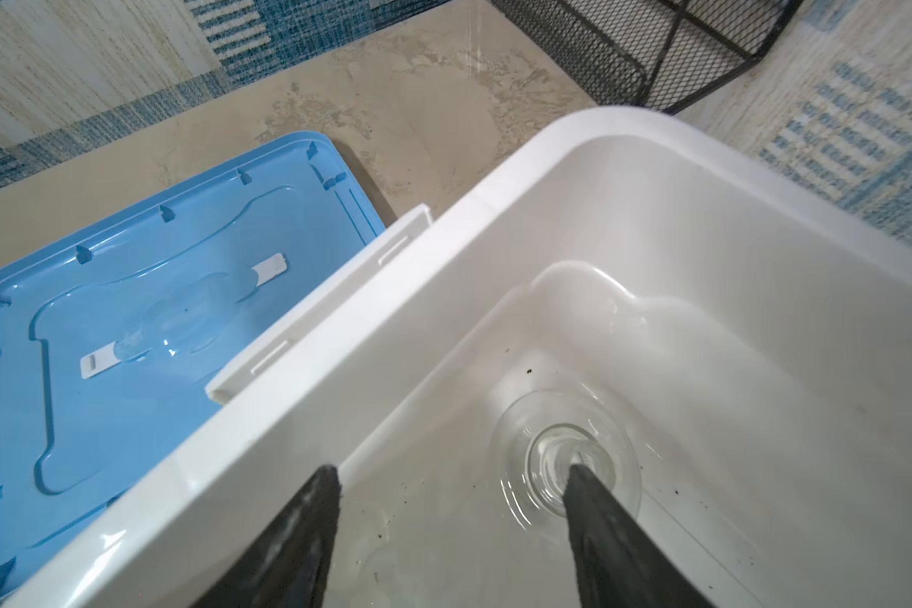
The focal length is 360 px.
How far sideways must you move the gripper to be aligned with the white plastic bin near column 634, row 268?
8.1 centimeters right.
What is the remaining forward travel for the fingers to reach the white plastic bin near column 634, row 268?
Roughly 8.0 centimeters.
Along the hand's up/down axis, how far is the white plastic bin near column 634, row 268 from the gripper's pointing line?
2.5 centimeters up.
